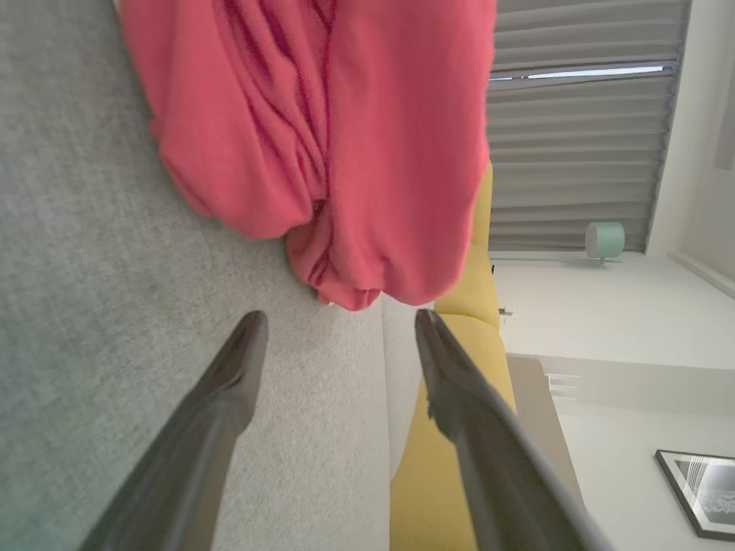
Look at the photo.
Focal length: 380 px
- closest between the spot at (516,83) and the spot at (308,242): spot at (308,242)
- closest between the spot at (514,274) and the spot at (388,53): spot at (388,53)
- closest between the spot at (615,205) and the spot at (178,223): spot at (178,223)
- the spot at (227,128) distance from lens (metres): 0.09
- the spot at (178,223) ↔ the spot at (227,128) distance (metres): 0.04
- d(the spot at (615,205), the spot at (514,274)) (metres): 1.20
